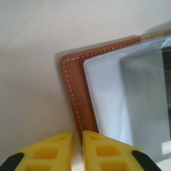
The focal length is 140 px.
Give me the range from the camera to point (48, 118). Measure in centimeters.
8.6 centimeters.
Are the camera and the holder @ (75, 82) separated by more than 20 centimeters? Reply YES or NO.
NO.
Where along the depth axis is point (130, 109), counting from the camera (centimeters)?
10.1 centimeters.
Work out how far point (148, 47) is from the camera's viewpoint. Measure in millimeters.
98 millimeters.
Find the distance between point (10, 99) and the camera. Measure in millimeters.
77 millimeters.
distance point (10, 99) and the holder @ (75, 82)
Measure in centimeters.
3.9 centimeters.
